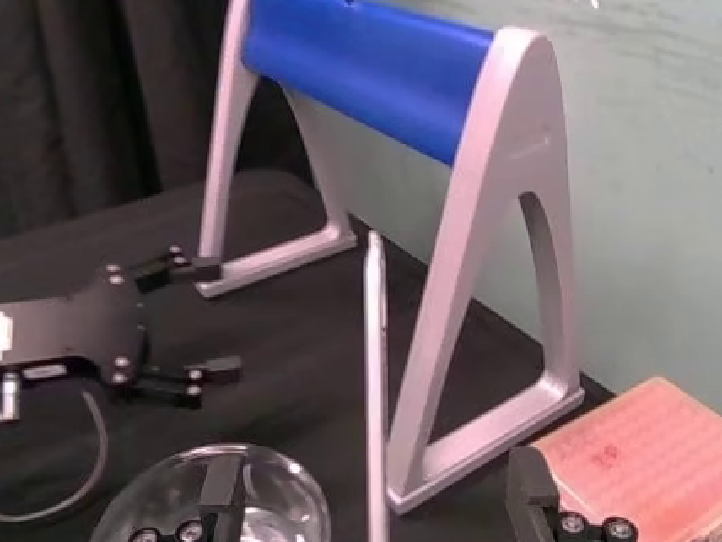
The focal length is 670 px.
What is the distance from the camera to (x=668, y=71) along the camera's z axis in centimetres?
64.6

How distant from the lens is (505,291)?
3.247ft

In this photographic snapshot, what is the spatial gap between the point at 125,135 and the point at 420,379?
0.855 meters

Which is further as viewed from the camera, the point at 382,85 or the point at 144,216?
the point at 144,216

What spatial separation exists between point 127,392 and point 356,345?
217 millimetres

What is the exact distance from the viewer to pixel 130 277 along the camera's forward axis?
409mm

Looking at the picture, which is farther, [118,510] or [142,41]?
[142,41]

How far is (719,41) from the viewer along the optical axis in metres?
0.596

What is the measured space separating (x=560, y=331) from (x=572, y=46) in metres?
0.428

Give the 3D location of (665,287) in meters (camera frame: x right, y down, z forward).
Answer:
(0.336, 0.018, 0.745)

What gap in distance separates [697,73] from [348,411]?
45.4 cm

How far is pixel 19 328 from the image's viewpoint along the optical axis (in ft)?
1.223

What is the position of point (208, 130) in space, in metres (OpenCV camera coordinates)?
(-0.229, -0.210, 0.980)

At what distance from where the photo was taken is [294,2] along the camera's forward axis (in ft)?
1.458

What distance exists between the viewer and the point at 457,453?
430 millimetres

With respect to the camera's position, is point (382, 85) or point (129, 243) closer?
point (382, 85)

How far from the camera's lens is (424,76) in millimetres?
350
